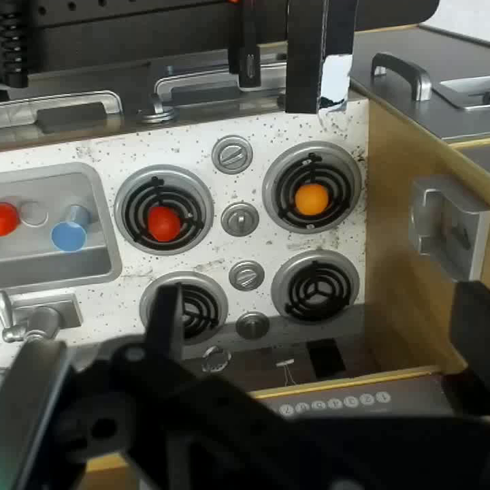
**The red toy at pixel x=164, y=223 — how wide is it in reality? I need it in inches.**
1.8 inches

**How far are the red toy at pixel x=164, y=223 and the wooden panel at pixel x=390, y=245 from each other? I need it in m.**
0.288 metres

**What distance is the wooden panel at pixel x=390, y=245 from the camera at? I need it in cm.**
61.6 centimetres

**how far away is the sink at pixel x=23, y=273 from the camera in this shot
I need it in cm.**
74.5 centimetres

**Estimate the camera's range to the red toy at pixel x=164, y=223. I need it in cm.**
65.2 centimetres

